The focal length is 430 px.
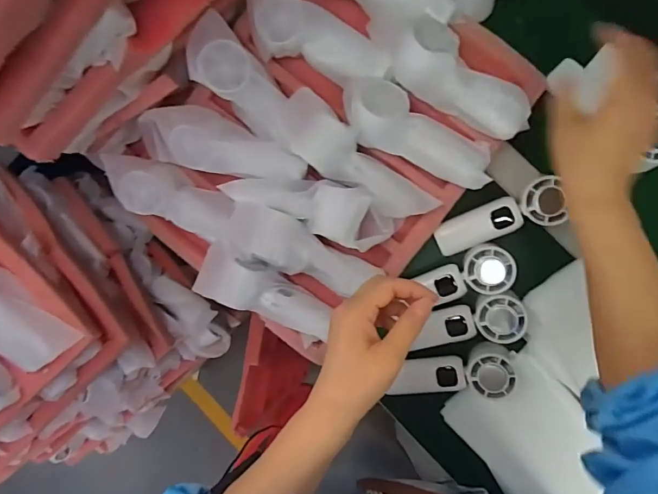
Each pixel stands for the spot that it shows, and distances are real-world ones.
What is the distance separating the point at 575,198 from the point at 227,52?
0.367m

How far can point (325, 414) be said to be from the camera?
0.330 m

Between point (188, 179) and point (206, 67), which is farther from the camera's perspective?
point (188, 179)

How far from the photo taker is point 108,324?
579 millimetres

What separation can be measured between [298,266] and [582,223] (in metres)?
0.279

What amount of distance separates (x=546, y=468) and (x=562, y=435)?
4.5cm

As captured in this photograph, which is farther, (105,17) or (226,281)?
(226,281)

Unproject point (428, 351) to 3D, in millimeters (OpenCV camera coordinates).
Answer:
(119, 125, 524)

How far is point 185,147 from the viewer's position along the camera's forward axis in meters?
0.499

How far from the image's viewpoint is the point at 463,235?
516 mm

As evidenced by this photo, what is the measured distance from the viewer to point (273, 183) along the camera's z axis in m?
0.508

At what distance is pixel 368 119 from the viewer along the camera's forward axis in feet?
1.514

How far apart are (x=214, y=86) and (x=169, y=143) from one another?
8.7 cm

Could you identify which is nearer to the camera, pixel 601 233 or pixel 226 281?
pixel 601 233

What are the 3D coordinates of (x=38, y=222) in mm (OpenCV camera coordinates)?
(-404, -35, 602)

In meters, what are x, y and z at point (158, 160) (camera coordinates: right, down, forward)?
(-0.207, -0.105, 0.525)

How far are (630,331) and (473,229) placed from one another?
202 mm

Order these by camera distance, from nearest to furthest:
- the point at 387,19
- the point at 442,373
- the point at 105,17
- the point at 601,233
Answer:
the point at 601,233, the point at 105,17, the point at 387,19, the point at 442,373

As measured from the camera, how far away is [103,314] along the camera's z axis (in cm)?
58.2

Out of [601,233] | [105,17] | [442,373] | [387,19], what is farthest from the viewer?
[442,373]

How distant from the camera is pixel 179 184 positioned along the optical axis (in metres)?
0.529

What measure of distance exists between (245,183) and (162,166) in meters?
0.109

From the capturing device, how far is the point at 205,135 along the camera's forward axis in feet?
1.607
